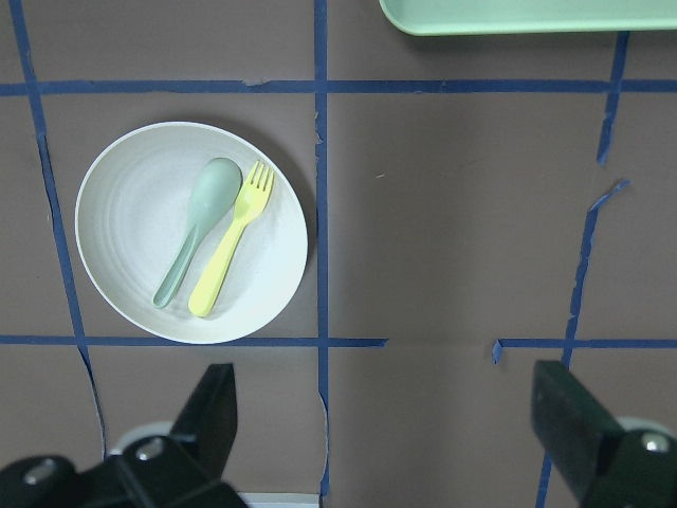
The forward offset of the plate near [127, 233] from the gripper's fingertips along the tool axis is 28.2 centimeters.
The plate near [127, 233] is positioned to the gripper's left.
